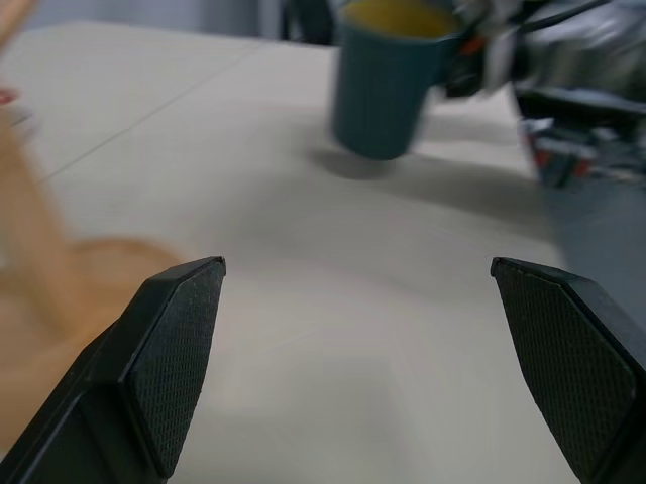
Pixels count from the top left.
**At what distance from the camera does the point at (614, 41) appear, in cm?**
The camera is separated from the point at (614, 41) by 31.7 cm.

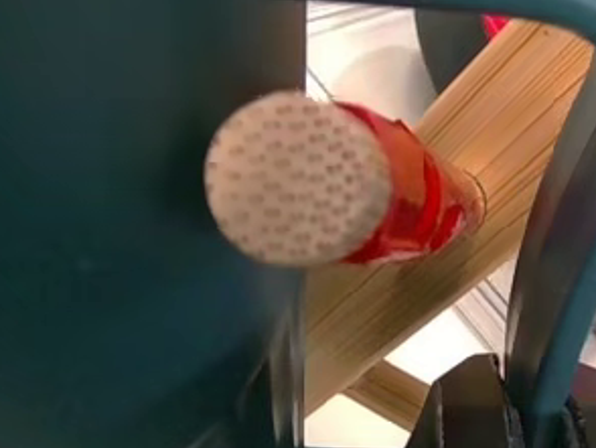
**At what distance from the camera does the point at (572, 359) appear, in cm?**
The camera is separated from the point at (572, 359) by 7.0 cm.

